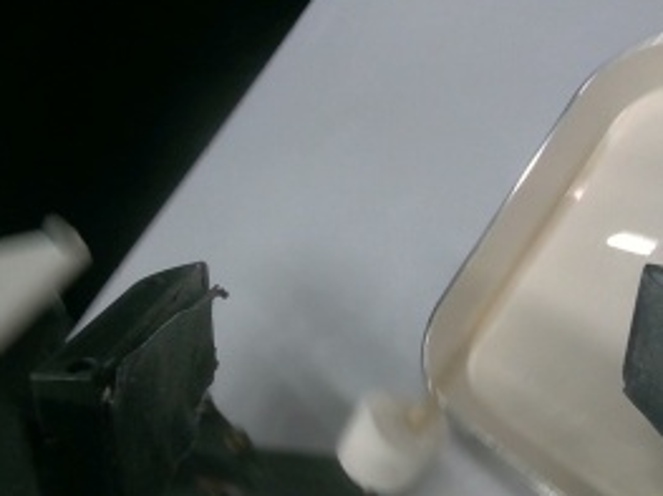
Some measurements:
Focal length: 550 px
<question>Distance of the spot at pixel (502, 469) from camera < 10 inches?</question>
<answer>Yes</answer>
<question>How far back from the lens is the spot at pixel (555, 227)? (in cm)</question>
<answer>It's 19.5 centimeters away.</answer>
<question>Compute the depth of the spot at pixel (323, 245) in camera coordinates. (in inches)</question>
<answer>Approximately 11.4 inches.</answer>
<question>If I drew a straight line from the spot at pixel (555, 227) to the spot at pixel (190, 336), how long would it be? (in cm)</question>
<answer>Roughly 15.0 centimeters.</answer>
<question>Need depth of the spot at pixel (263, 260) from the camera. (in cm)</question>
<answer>32.4 centimeters, roughly.</answer>
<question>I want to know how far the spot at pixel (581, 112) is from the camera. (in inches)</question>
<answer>About 7.7 inches.</answer>
